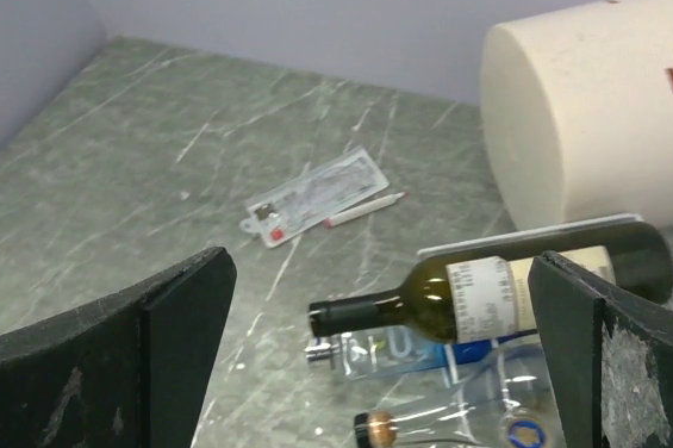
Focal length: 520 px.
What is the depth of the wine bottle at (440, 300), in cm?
41.2
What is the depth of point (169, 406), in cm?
11.1
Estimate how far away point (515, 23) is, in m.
0.484
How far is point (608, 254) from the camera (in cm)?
40.2
